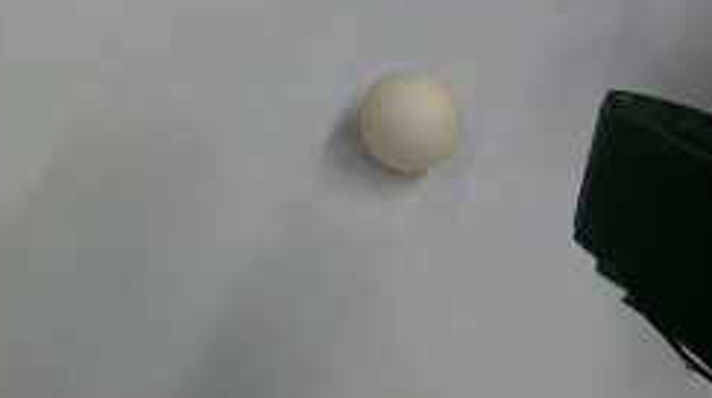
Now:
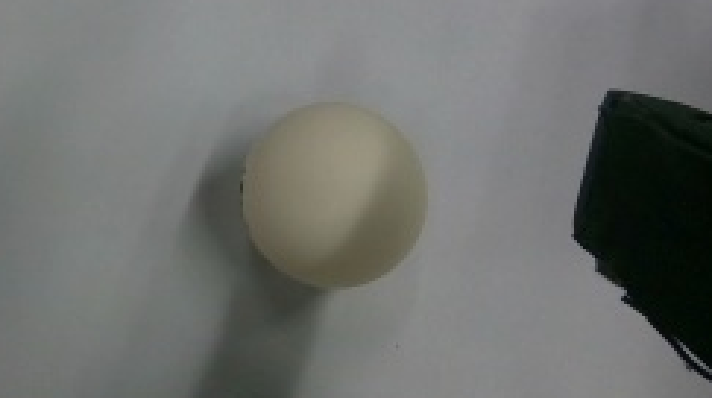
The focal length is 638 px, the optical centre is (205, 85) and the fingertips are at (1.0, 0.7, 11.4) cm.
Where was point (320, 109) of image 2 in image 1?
[402, 76]
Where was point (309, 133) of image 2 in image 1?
[396, 85]
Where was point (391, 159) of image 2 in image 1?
[444, 105]
